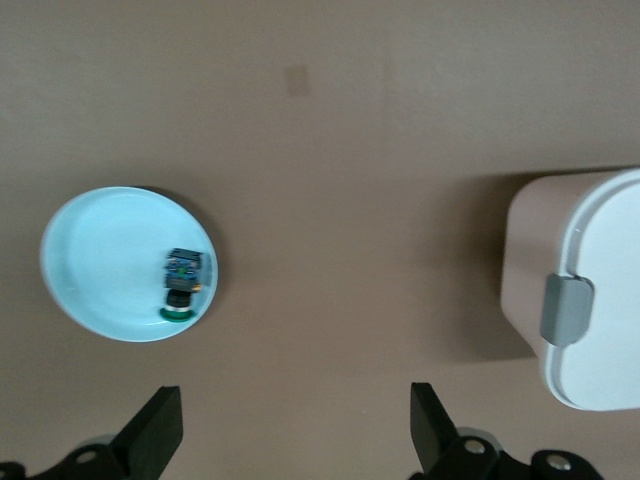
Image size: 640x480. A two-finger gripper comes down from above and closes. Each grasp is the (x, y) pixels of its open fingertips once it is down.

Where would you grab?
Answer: [[159, 285], [202, 323]]

